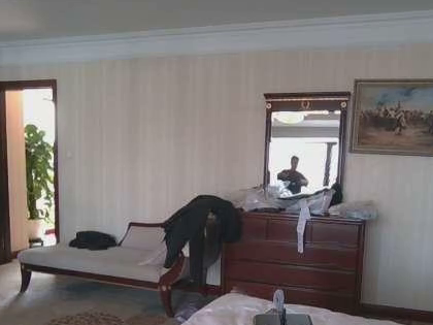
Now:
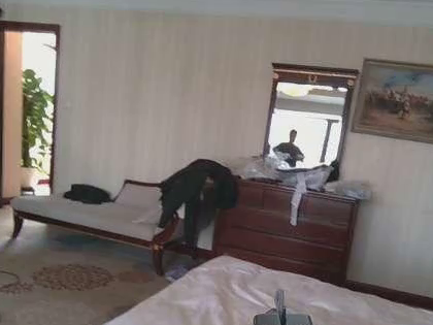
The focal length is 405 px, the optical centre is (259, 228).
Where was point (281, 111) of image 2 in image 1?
[280, 139]
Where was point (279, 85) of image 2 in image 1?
[275, 114]
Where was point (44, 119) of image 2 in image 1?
[48, 170]
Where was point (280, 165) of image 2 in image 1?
[282, 193]
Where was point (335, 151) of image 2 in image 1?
[336, 173]
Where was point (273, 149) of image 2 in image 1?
[275, 177]
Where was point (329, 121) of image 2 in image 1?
[329, 144]
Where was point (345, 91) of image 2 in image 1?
[339, 113]
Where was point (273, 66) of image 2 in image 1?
[265, 97]
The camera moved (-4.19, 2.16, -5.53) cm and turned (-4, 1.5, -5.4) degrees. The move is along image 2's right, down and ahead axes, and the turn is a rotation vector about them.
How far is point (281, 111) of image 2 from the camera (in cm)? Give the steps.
In image 1: (280, 139)
Lens distortion: small
Corrected for the turn = (280, 139) rotated by (4, -1.5, 5.4) degrees = (279, 111)
Disparity in x = 279 − 281 = -2 px, too small to triangulate
Estimated depth ≈ 362.8 cm
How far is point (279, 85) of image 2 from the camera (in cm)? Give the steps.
In image 1: (275, 114)
Lens distortion: small
Corrected for the turn = (275, 114) rotated by (4, -1.5, 5.4) degrees = (277, 85)
Disparity in x = 277 − 279 = -2 px, too small to triangulate
Estimated depth ≈ 359.8 cm
